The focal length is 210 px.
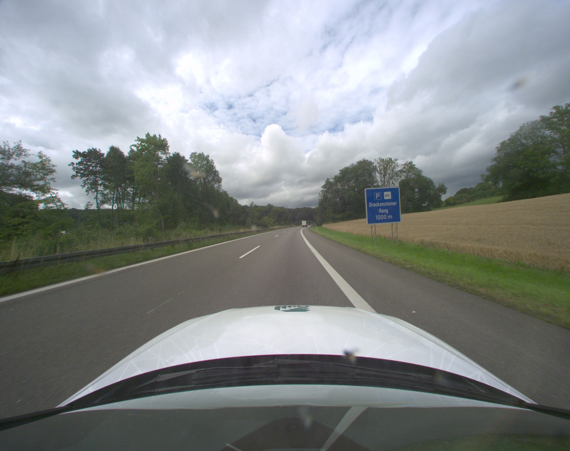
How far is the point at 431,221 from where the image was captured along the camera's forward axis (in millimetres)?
30795

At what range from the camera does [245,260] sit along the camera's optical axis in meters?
9.48

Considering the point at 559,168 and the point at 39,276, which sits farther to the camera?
the point at 559,168

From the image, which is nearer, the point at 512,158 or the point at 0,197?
the point at 0,197

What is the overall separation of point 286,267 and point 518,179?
2904 inches

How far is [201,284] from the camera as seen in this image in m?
5.60

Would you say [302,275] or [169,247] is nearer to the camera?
[302,275]

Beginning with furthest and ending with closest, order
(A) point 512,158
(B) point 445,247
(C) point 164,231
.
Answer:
1. (A) point 512,158
2. (C) point 164,231
3. (B) point 445,247

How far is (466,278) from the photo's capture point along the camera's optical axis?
5.52 metres

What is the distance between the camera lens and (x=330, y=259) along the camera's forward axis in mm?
9557

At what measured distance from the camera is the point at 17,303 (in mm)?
4409

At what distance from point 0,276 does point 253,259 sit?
283 inches

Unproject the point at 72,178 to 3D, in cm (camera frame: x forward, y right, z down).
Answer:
(4131, -4185, -882)

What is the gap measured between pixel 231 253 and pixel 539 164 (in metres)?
71.8

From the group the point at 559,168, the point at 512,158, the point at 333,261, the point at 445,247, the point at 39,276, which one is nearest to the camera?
the point at 39,276

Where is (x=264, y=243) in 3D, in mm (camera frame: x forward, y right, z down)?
(17992, -2051, 1614)

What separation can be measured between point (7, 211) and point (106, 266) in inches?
621

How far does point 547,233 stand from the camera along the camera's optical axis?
1260 cm

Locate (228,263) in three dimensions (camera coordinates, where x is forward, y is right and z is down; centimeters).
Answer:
(884, -249, 158)

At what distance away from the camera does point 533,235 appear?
12.5 metres

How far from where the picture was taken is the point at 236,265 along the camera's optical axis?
8.27m

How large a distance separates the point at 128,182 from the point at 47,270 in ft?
176

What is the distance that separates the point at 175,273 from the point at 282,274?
357 centimetres
